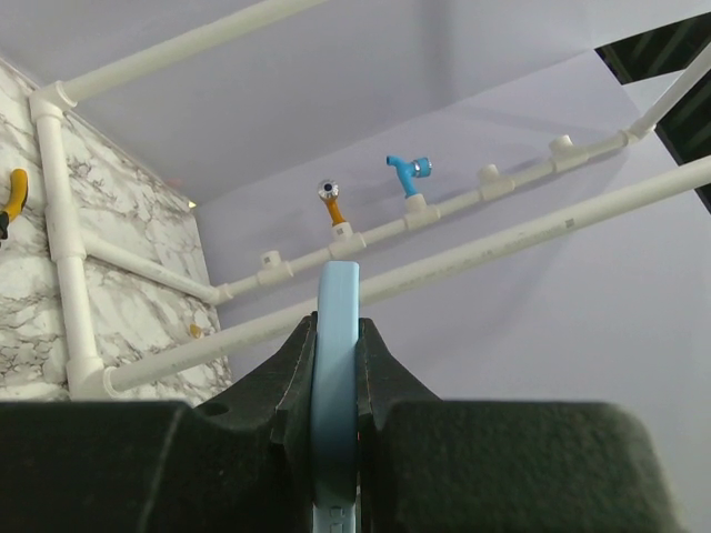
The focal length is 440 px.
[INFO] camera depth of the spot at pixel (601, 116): 86.0 cm.
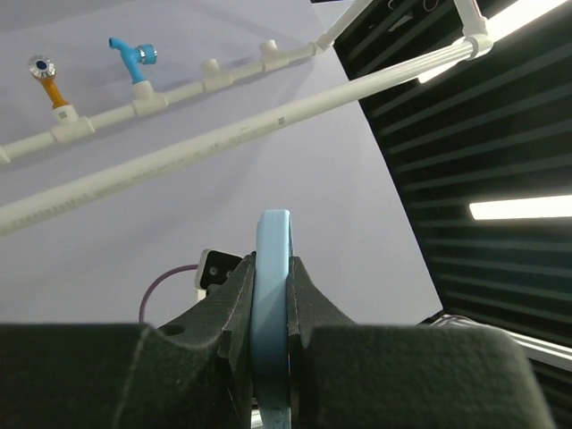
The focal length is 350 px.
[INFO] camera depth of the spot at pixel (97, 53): 72.8 cm.
